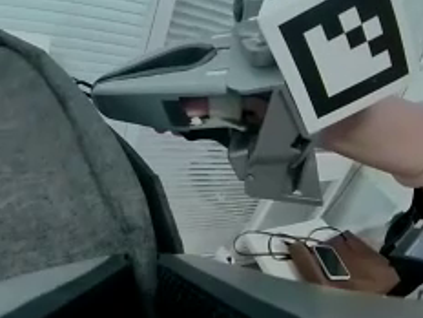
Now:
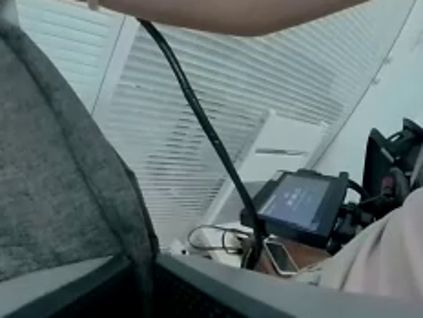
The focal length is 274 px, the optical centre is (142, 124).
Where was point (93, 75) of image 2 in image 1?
hidden
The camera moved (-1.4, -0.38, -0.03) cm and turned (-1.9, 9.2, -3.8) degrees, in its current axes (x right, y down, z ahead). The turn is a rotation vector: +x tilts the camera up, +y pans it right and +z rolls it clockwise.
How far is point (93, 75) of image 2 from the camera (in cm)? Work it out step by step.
Match in image 1: hidden, so can't triangulate
Depth ≈ 57.8 cm
